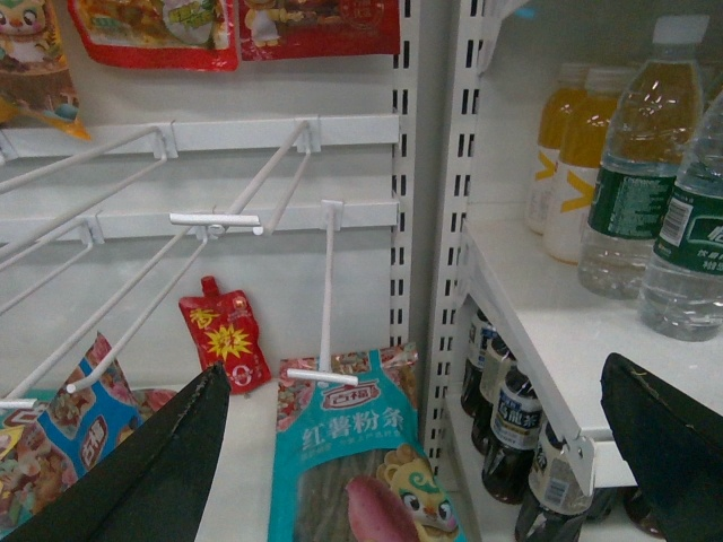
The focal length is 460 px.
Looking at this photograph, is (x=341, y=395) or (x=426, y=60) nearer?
(x=426, y=60)

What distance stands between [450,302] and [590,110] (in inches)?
12.30

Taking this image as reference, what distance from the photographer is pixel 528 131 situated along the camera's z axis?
1.729ft

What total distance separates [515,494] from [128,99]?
62.1cm

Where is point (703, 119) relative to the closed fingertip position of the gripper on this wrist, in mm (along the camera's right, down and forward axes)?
(216, -135, 209)

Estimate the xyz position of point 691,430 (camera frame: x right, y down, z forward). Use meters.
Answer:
(0.053, 0.025, 0.076)

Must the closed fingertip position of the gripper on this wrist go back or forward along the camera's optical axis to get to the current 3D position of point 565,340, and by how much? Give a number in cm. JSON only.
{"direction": "forward", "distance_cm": 26.4}

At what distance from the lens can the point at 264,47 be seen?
421mm

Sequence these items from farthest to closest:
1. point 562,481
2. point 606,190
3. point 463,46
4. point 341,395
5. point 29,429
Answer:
1. point 341,395
2. point 463,46
3. point 562,481
4. point 606,190
5. point 29,429

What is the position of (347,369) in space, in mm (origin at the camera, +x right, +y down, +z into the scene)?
(-38, 126, 657)

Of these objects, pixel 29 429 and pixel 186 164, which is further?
pixel 186 164

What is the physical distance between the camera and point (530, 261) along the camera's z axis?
1.591ft

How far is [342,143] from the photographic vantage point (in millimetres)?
499

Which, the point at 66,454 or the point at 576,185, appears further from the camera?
the point at 576,185

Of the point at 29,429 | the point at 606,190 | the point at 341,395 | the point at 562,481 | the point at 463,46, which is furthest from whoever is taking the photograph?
the point at 341,395

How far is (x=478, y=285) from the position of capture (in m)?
0.52

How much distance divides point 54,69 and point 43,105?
0.04 m

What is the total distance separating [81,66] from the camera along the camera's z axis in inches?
17.79

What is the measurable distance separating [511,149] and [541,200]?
0.247ft

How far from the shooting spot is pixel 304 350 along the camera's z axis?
66.1cm

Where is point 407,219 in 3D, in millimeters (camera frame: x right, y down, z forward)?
(43, -81, 587)

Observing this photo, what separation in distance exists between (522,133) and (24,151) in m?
0.54

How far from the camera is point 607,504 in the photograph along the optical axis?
529mm

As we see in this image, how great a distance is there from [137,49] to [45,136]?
0.462ft

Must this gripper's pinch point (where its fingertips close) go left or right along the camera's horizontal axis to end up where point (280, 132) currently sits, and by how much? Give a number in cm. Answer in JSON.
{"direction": "left", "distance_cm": 10.7}

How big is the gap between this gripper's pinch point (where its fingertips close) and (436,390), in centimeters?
65.3

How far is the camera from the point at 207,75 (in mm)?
462
